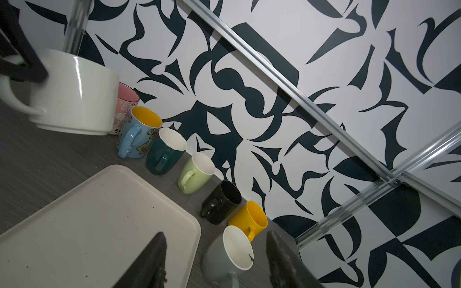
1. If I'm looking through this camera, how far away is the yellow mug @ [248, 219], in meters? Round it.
0.44 m
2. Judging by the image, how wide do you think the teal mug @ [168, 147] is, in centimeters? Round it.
8 cm
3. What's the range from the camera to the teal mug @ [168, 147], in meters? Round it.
0.41 m
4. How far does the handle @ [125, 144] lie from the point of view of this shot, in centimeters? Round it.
37 cm
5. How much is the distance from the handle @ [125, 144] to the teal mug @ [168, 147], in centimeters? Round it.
9 cm
